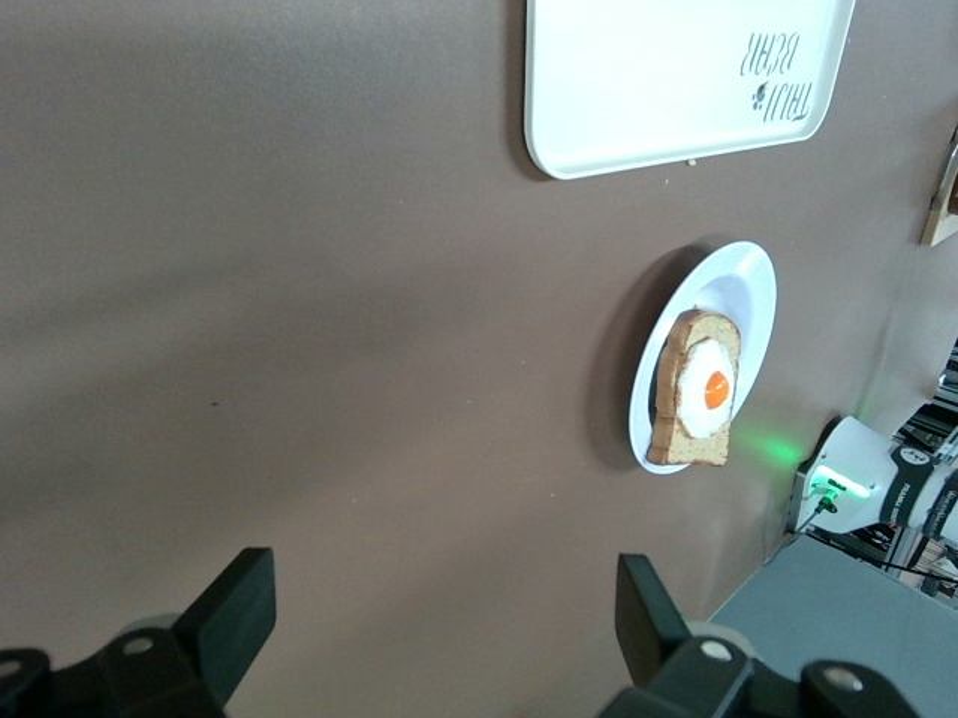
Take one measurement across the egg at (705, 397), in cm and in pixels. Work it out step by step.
Real size ≈ 8.9 cm
Endpoints: (705, 340), (705, 437)
Size in the image = 437 − 340 = 97 px
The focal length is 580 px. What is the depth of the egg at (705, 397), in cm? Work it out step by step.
Depth = focal length × real size ÷ size in the image = 580 × 8.9 ÷ 97 = 53.2 cm
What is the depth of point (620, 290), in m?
0.453
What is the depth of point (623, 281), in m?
0.451
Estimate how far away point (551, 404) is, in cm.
44.8
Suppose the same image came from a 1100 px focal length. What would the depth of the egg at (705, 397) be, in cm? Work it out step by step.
Depth = focal length × real size ÷ size in the image = 1100 × 8.9 ÷ 97 = 100.9 cm
